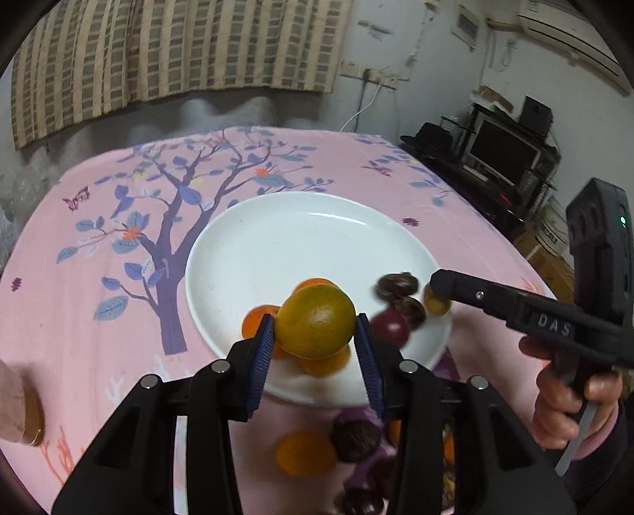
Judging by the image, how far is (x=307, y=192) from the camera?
30.9cm

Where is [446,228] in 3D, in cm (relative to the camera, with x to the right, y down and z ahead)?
(22.2, -5.5, 36.4)

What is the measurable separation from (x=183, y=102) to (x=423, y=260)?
97.7 centimetres

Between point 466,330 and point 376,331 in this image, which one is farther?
point 466,330

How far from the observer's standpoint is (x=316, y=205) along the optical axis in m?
0.310

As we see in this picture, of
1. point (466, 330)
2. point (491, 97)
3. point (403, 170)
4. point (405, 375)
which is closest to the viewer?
point (405, 375)

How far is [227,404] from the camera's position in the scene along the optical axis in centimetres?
6.3

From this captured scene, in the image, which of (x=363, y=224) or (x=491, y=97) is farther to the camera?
(x=491, y=97)

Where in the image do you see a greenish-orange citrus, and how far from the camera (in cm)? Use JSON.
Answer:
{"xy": [315, 321], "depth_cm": 10.5}

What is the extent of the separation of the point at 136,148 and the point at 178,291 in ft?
1.474

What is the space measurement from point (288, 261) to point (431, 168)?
1152 mm

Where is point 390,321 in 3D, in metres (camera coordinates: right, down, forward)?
(0.059, 0.047, 0.177)

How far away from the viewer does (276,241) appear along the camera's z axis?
272 millimetres

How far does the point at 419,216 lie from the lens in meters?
0.376

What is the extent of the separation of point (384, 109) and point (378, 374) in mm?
1331

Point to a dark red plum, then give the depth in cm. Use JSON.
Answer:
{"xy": [390, 327], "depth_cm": 17.5}

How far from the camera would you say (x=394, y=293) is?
0.712 ft

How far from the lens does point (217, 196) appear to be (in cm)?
32.3

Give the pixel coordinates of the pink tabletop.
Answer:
(99, 357)

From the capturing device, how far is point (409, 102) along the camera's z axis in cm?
106.5

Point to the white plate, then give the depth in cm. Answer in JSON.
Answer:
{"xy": [254, 253], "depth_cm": 25.2}
